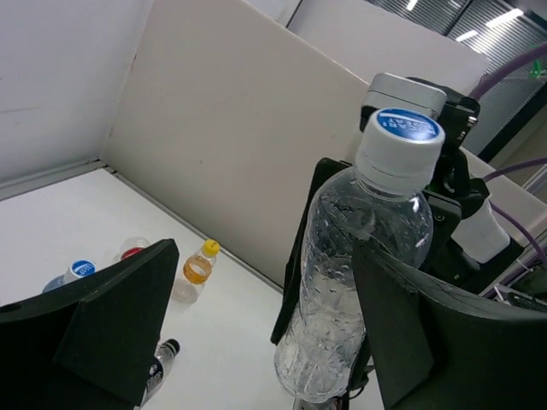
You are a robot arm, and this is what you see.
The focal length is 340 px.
In the camera's image, would moving the blue-and-white cap at 397,154 straight to the right head it toward the blue-capped bottle at 82,268?
No
If the wrist turned the camera toward the blue-capped bottle at 82,268, would it be turning left or right?
Left
If the robot collected items in top-down order as shown in the photo, which of the blue-capped bottle at 82,268 or the blue-and-white cap at 397,154 would be collected later?
The blue-capped bottle
